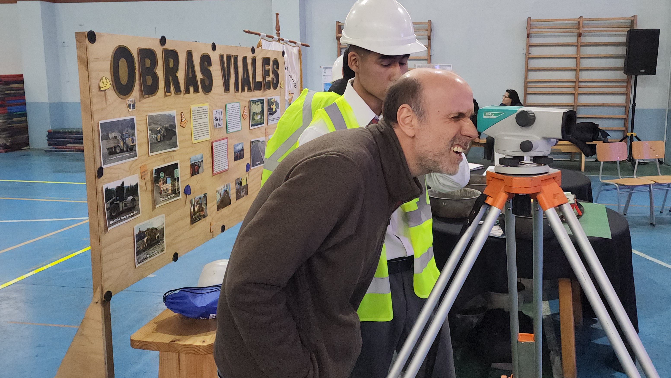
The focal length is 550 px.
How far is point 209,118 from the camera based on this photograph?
349 cm

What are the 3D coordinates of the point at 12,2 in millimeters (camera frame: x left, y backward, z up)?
(7007, -12287, 4057)

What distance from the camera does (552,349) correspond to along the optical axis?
328 cm

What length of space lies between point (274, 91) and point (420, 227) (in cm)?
306

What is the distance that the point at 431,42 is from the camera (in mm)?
10323

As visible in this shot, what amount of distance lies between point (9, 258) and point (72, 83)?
8200mm

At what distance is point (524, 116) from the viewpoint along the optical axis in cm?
154

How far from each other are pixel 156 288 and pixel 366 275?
352 cm

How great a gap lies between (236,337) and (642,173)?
9157mm

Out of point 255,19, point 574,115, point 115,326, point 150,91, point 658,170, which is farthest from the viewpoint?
point 255,19

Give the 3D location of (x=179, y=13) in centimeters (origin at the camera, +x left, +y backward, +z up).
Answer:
(324, -1150, 366)

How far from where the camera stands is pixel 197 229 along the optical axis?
11.3 ft

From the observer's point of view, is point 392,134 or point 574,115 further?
point 574,115

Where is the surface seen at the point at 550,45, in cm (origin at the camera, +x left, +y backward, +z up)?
(-395, -972, 264)

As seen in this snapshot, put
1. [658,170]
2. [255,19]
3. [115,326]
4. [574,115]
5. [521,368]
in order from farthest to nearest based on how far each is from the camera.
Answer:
[255,19] > [658,170] > [115,326] > [521,368] > [574,115]

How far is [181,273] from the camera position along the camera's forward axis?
15.7 ft

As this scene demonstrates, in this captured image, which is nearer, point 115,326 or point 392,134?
point 392,134

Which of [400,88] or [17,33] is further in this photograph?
[17,33]

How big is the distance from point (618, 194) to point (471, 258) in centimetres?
523

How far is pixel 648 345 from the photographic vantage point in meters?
3.26

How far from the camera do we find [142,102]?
2.81 meters

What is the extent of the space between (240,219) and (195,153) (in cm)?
86

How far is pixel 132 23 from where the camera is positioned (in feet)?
38.7
